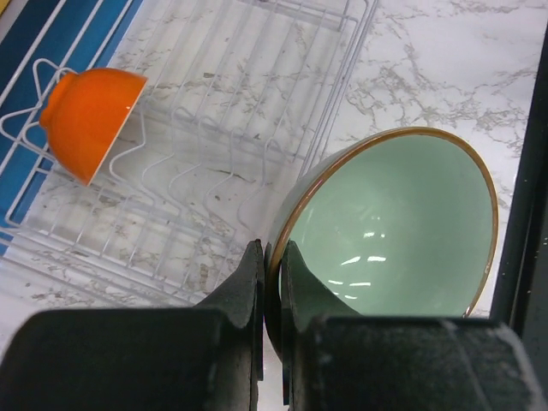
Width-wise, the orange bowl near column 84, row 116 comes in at 2.6 inches.
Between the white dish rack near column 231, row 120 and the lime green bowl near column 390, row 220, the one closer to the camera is the lime green bowl.
